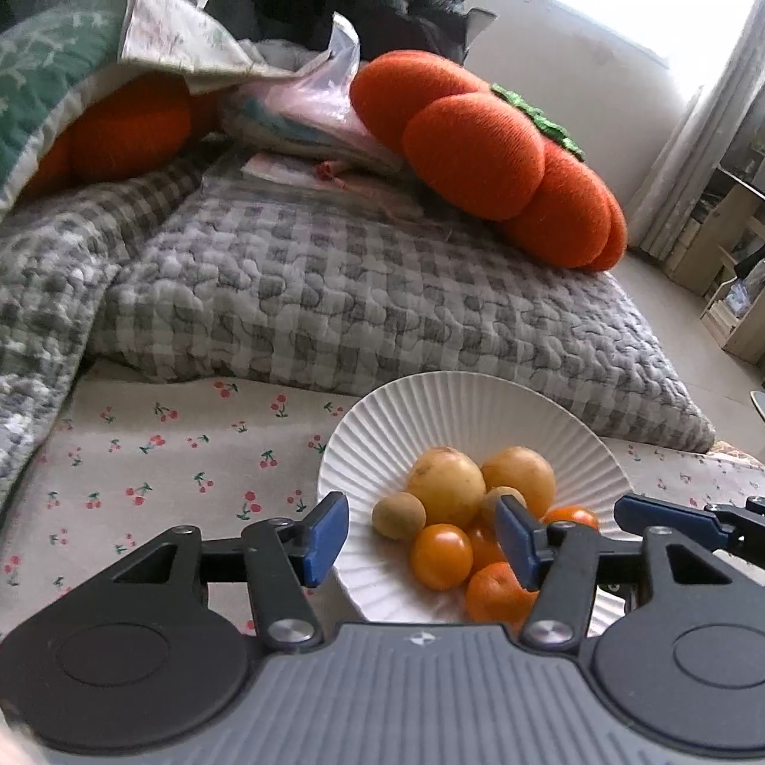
### Camera-to-cherry-print cloth at pixel (135, 461) range? Tell me briefly.
231 mm.

### Estimate how far the dull yellow fruit at pixel (446, 479) lies from the small tan fruit at pixel (400, 514) in the physical scene. Tell me briefly.
It comes to 35 mm.

### What's the minimum gripper opening that fits around the small tan fruit at pixel (400, 514)? Tell me briefly.
Looks like 28 mm.

### I'd like to know which is nearer the camera: the dull yellow fruit at pixel (446, 479) or the white ribbed plate at pixel (472, 412). Tell me briefly.
I'd say the dull yellow fruit.

